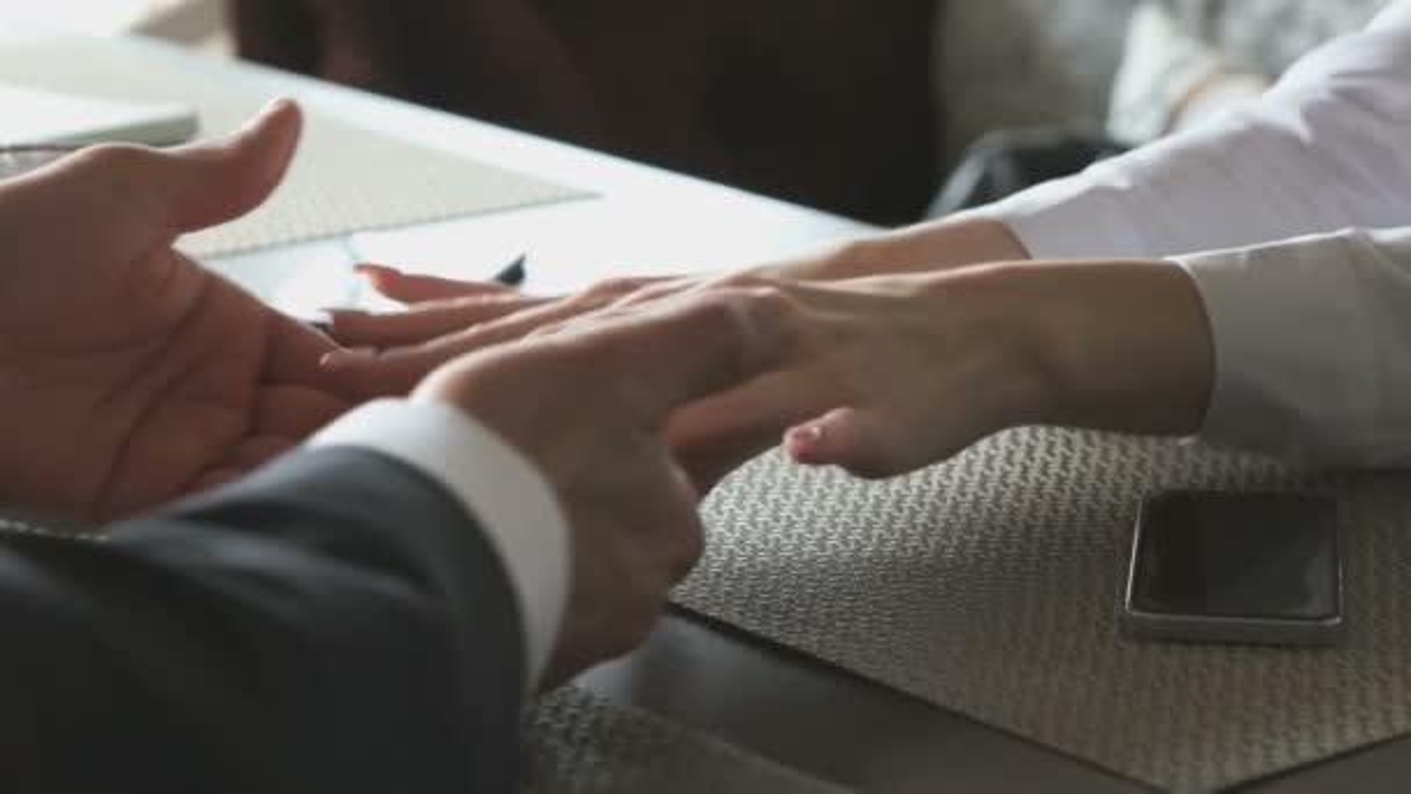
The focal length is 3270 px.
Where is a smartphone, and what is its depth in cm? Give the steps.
Location: (1235, 569)
Opposite edges: (1131, 569), (1342, 572)
Apparent size = √((1342 − 1131)² + (572 − 569)²) = 211 px
Real size ≈ 7.8 cm
Distance = focal length × real size ÷ apparent size = 3270 × 7.8 ÷ 211 = 120.9 cm
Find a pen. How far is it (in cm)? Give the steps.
Location: (500, 277)
Opposite edges: (305, 323), (525, 268)
Apparent size = √((525 − 305)² + (323 − 268)²) = 227 px
Real size ≈ 11.0 cm
Distance = focal length × real size ÷ apparent size = 3270 × 11.0 ÷ 227 = 158.5 cm
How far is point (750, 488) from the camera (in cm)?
132.6
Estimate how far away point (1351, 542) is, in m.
1.25
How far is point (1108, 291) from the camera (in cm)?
129.9
